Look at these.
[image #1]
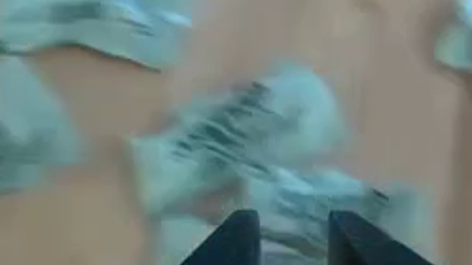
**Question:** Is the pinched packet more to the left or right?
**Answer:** left

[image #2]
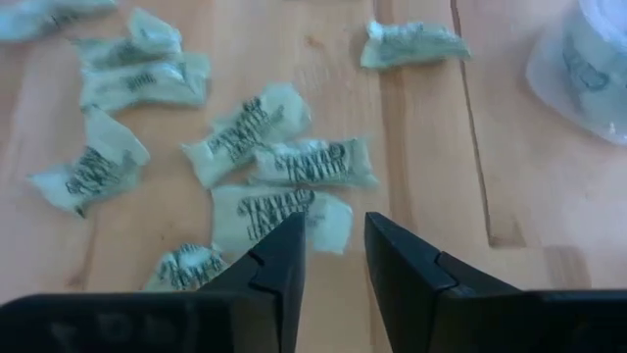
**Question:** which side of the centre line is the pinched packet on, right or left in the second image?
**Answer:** right

